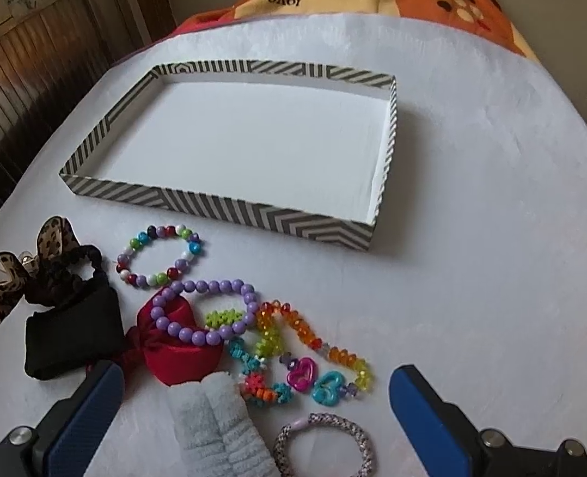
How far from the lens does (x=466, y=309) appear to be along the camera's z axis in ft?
0.747

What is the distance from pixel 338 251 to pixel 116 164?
27.1 cm

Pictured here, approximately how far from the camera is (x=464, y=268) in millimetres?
248

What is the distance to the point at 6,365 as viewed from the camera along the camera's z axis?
0.672 ft

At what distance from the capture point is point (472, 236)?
266mm

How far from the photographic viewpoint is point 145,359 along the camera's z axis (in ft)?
0.685

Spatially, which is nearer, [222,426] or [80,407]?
[80,407]

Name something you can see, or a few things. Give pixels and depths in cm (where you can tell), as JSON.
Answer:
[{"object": "multicolour bead bracelet", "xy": [159, 262]}, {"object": "woven bangle", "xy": [325, 455]}, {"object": "purple bead bracelet", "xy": [203, 308]}, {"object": "black pouch", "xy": [72, 335], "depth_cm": 18.5}, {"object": "grey fluffy band", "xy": [227, 450]}, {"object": "leopard-print bow", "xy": [18, 275], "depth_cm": 18.6}]

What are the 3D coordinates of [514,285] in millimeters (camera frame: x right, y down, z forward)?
(190, 33, 237)

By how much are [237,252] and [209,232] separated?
0.112 ft

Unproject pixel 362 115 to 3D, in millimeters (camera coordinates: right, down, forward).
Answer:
(81, -141, 359)

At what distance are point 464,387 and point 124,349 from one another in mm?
234

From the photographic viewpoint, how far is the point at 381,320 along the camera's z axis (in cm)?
22.6

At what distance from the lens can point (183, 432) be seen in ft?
0.493

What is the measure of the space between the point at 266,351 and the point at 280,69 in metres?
0.335

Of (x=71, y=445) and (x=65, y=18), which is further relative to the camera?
(x=65, y=18)

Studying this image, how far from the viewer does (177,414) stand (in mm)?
155

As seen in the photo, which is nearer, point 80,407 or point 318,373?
point 80,407
